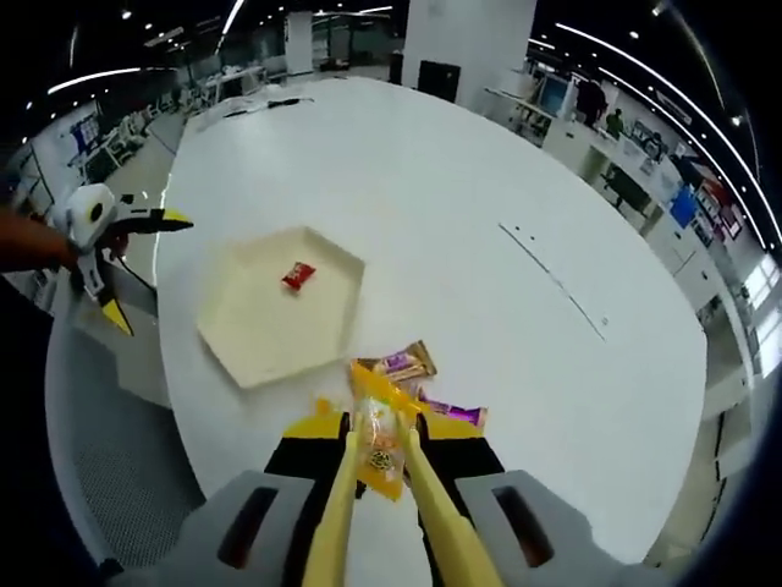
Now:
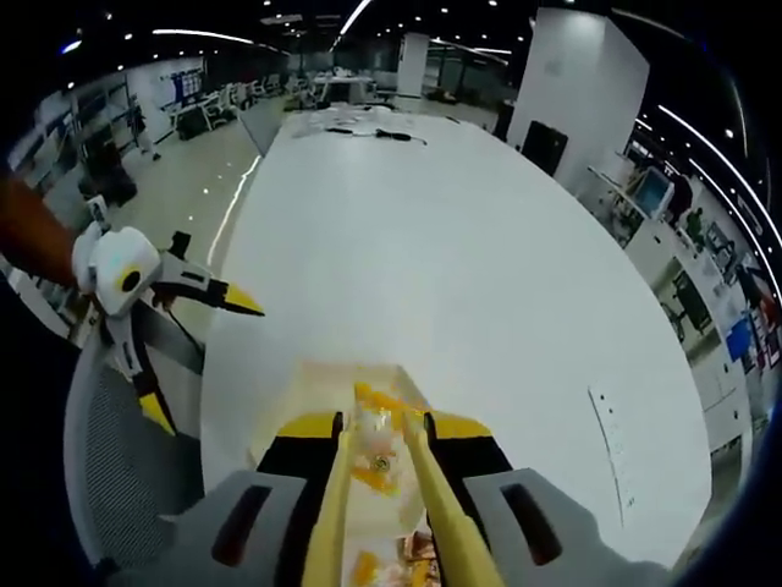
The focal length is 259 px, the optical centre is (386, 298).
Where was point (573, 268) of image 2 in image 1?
[463, 150]
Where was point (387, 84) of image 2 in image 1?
[278, 68]
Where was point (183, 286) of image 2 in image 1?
[133, 220]
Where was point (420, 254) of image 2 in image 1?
[315, 168]
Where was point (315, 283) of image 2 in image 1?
[234, 210]
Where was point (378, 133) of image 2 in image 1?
[270, 105]
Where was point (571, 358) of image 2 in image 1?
[472, 205]
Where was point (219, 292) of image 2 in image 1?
[159, 216]
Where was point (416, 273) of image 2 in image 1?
[312, 179]
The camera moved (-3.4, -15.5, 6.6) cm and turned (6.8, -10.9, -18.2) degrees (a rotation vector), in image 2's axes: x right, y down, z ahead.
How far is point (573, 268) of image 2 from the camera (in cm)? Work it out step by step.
Match in image 1: (463, 150)
Lens distortion: too large to triangulate
Depth by eye: about 50.6 cm
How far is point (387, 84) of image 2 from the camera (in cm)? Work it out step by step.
Match in image 1: (278, 68)
Lens distortion: too large to triangulate
Depth by eye: about 413.5 cm
